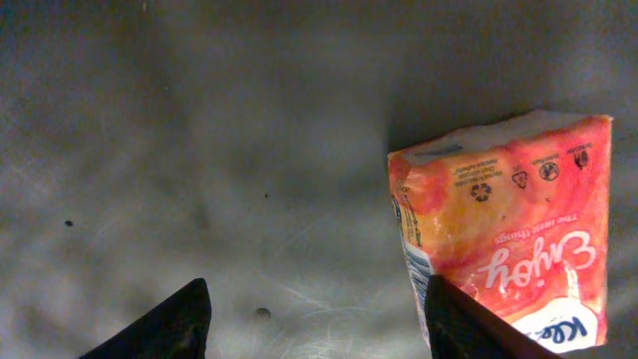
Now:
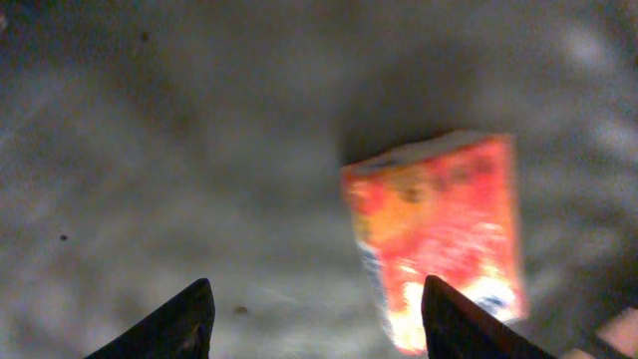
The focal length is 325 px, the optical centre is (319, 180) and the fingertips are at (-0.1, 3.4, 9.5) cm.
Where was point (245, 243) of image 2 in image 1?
[269, 238]
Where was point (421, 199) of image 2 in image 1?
[491, 198]
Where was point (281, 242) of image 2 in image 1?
[309, 238]
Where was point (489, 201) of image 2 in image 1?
[581, 203]
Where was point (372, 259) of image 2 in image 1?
[424, 265]
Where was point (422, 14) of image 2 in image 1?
out of view
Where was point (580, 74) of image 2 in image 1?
out of view
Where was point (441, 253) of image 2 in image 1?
[511, 265]
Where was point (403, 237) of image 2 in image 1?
[465, 243]
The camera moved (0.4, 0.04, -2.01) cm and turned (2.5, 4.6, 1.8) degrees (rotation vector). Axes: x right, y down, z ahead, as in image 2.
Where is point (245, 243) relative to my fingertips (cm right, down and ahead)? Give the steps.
In image 1: (269, 238)
Lens distortion: small
With the camera's turn undone = (269, 238) rotated by (-2.5, -4.6, -1.8) degrees = (243, 256)
Parallax in y = 256 - 243 = 13 px
Pixels from centre = 256 - 180 = 76 px
Depth = (focal length * move down - pixels from centre * move ahead) / parallax = (325 * 0.04 - 76 * (-2.01)) / 13 = (13 - (-152.76)) / 13 = 165.76 / 13 = 12.8 cm
Right of the camera = (x - centre x) * depth / focal length = (245 - 319) * 12.8 / 325 = -2.9 cm
Down from the camera = (y - centre y) * depth / focal length = (243 - 180) * 12.8 / 325 = 2.5 cm
From the fingertips = (right, down, depth) - fingertips = (-2.9, 2.5, 12.8) - (-0.1, 3.4, 9.5) = (-2.8, -0.9, 3.3) cm
Between the fingers? no
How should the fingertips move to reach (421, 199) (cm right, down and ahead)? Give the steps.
In image 1: (491, 198)
Lens distortion: small
With the camera's turn undone = (491, 198) rotated by (-2.5, -4.6, -1.8) degrees = (460, 206)
Parallax in x = 460 - 421 = 39 px
Pixels from centre = 460 - 319 = 141 px
Depth = (focal length * move right - pixels from centre * move ahead) / parallax = (325 * 0.4 - 141 * (-2.01)) / 39 = (130 - (-283.41)) / 39 = 413.41 / 39 = 10.6 cm
Right of the camera = (x - centre x) * depth / focal length = (421 - 319) * 10.6 / 325 = 3.3 cm
Down from the camera = (y - centre y) * depth / focal length = (199 - 180) * 10.6 / 325 = 0.6 cm
From the fingertips = (right, down, depth) - fingertips = (3.3, 0.6, 10.6) - (-0.1, 3.4, 9.5) = (3.4, -2.8, 1.1) cm
Between the fingers? no
